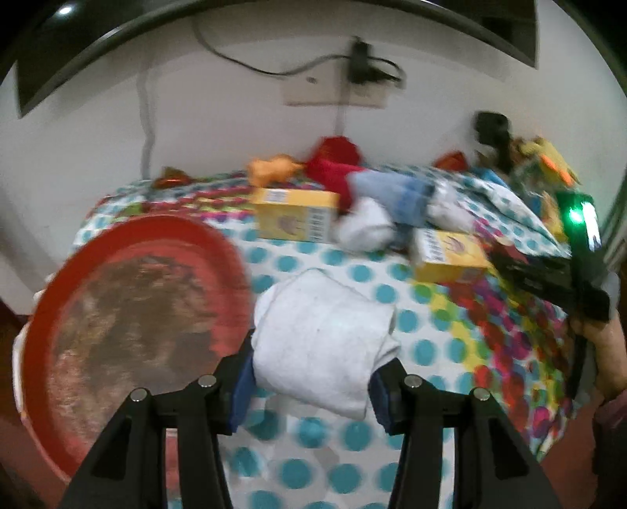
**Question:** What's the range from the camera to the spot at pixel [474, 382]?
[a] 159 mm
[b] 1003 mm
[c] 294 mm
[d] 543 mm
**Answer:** [a] 159 mm

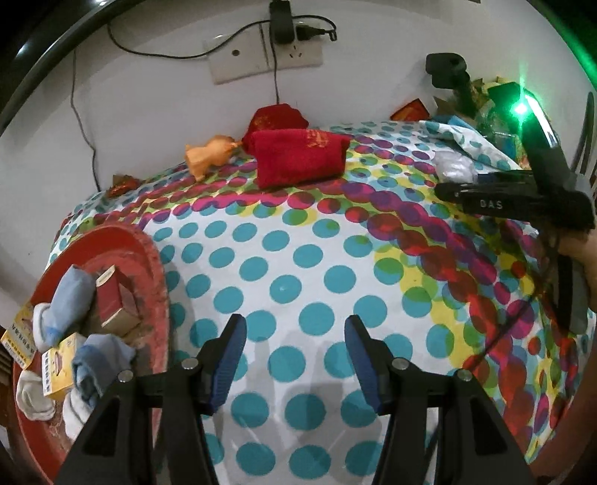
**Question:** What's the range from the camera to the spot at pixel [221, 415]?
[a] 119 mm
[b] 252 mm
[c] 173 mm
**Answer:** [a] 119 mm

